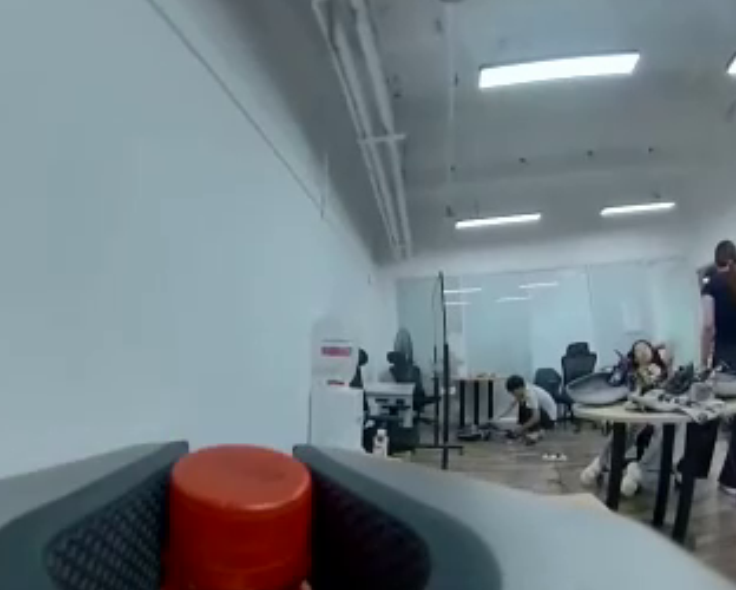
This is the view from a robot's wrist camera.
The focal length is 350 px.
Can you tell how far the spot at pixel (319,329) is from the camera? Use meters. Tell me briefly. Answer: I'd estimate 2.39 m.
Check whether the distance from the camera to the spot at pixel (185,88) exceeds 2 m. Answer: no
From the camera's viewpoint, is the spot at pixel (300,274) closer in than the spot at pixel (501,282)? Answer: yes
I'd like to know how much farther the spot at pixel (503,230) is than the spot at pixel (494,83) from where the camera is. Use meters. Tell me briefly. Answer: Depth difference is 3.38 m.
